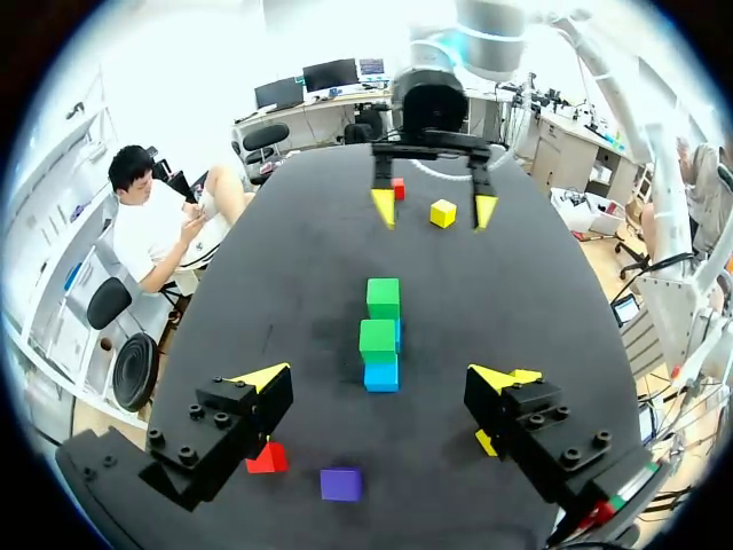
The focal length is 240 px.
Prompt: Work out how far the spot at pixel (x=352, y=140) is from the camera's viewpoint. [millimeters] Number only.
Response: 2053

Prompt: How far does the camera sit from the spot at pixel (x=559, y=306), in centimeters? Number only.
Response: 26.1

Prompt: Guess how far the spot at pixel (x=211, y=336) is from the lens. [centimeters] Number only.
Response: 27.7

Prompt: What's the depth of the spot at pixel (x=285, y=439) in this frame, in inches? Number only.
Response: 7.7

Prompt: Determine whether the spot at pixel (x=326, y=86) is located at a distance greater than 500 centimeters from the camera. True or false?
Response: false

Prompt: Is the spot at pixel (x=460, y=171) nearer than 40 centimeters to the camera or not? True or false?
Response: false

